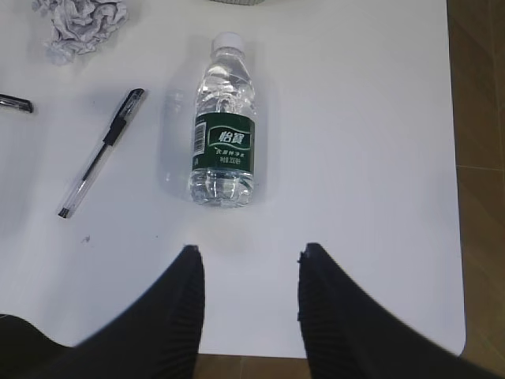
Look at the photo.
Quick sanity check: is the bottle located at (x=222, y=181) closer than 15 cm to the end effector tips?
no
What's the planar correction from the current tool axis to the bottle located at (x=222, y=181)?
left: 2.2 cm / down: 7.9 cm
